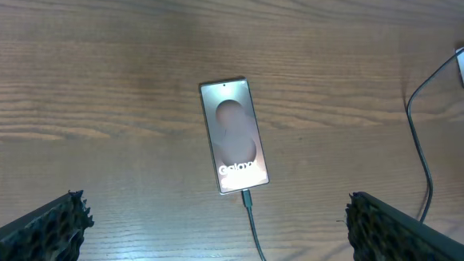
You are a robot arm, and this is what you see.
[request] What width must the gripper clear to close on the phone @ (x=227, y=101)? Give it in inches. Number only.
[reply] 3
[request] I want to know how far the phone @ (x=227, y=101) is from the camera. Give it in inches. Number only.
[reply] 15
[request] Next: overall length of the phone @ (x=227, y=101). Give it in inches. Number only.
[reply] 6
